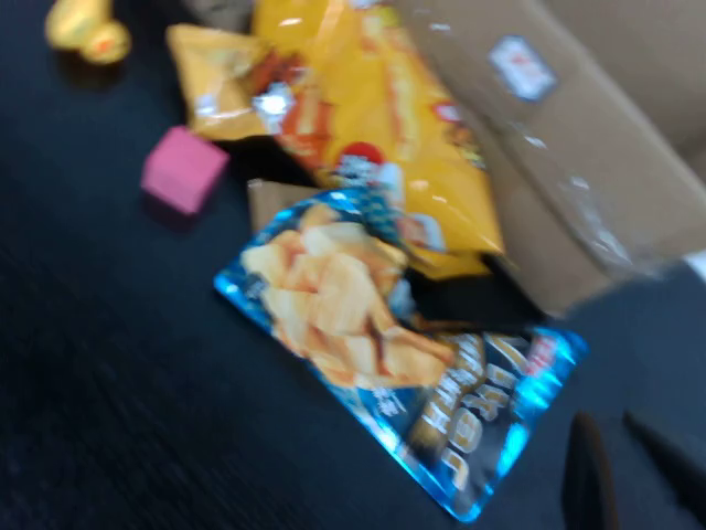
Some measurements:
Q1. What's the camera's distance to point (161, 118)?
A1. 476 mm

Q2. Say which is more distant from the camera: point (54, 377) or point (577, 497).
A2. point (54, 377)

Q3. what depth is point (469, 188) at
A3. 399 mm

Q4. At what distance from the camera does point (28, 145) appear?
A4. 433 mm

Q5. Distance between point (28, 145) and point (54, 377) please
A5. 152 mm

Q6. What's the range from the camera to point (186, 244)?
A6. 451 mm

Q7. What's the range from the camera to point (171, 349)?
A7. 424 mm

